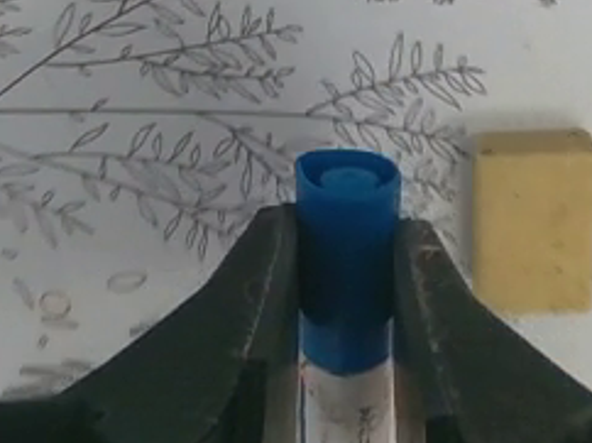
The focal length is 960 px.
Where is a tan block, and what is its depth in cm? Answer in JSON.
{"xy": [534, 179], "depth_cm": 17.0}
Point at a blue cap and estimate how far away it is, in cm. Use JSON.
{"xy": [351, 187], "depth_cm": 13.9}
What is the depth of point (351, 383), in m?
0.15
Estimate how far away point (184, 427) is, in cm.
7.0
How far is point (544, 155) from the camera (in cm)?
16.8
